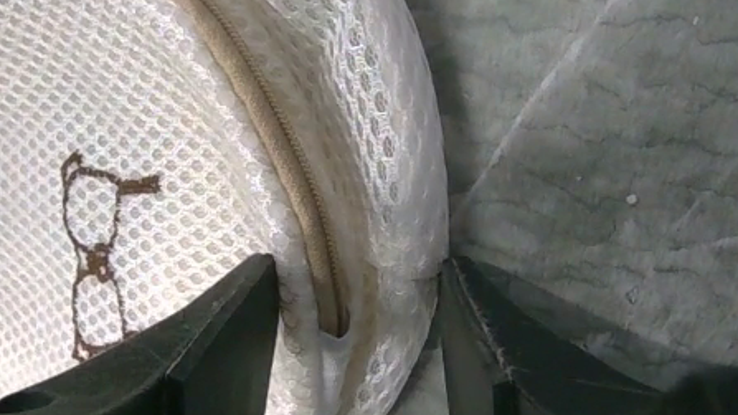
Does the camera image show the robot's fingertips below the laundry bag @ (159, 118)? Yes.
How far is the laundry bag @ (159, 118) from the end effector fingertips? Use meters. 0.058 m.
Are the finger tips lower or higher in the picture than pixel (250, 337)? Higher.
